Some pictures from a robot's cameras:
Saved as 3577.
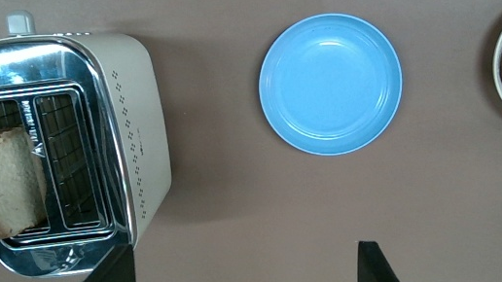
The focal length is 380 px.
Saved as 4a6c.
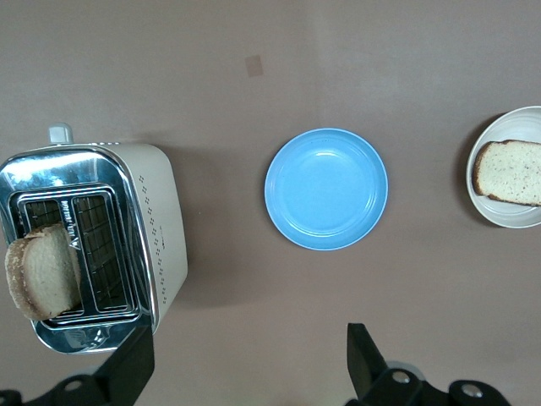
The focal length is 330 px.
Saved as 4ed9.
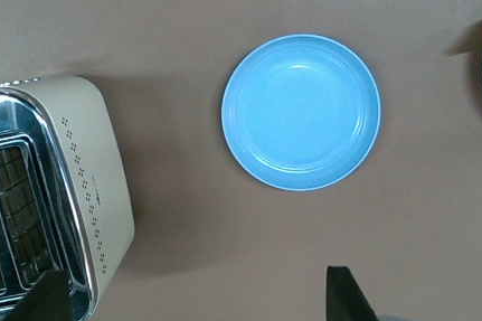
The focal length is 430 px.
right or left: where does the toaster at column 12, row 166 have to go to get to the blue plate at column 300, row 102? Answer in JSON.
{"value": "right"}
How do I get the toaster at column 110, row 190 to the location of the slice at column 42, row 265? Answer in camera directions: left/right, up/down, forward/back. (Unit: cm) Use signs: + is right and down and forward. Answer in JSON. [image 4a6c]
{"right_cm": -7.0, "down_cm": 8.1, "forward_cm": -0.7}
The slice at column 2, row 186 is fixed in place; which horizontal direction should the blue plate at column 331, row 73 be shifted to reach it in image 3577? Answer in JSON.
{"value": "left"}
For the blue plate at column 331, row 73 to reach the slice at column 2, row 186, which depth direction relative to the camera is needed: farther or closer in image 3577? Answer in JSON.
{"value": "closer"}
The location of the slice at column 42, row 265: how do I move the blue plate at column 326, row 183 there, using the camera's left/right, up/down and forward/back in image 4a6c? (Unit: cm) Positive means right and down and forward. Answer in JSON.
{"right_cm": -33.5, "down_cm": 10.1, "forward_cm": -19.0}
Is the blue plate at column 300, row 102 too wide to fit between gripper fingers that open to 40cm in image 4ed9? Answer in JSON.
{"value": false}
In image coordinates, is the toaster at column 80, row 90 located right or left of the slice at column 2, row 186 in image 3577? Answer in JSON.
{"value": "right"}
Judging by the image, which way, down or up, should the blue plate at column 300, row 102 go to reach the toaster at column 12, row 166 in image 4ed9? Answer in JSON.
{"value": "down"}
